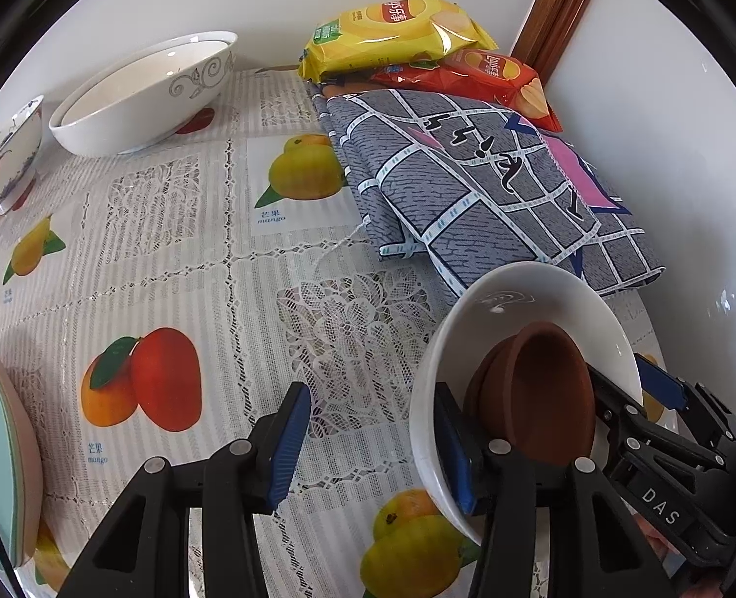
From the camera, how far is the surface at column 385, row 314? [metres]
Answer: 0.153 metres
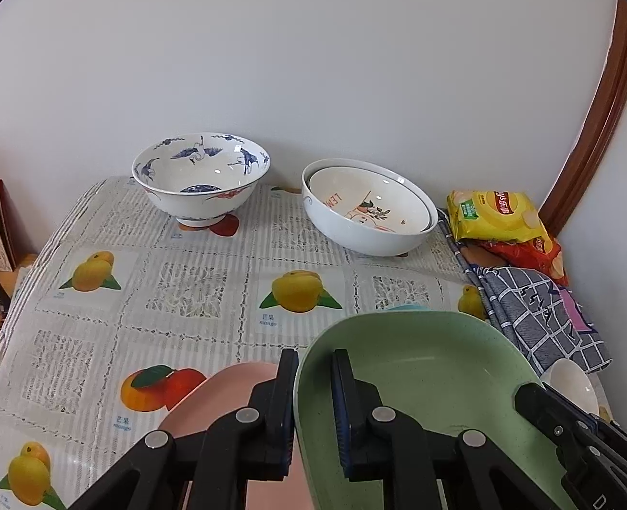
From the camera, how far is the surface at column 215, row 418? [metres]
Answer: 0.194 metres
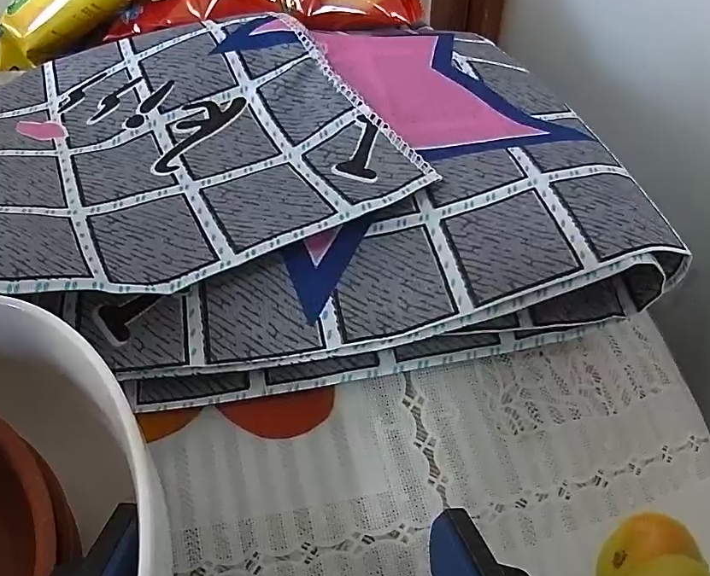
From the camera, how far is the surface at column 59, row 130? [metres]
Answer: 0.186 metres
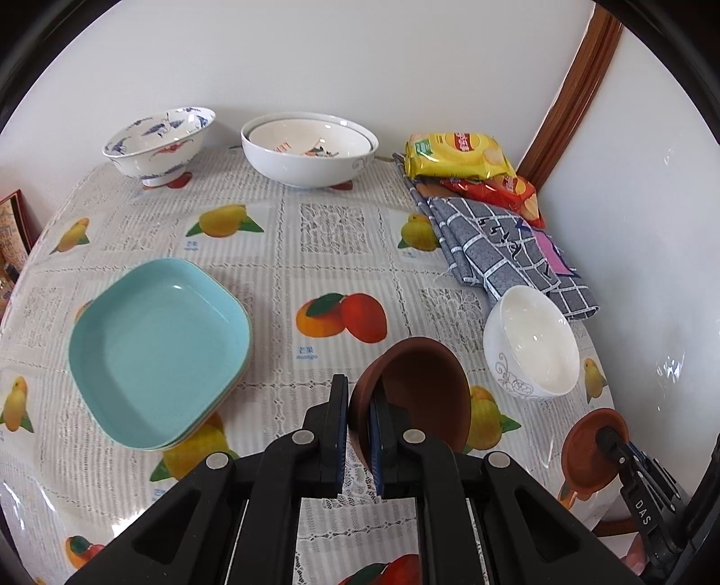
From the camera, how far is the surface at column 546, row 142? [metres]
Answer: 0.433 metres
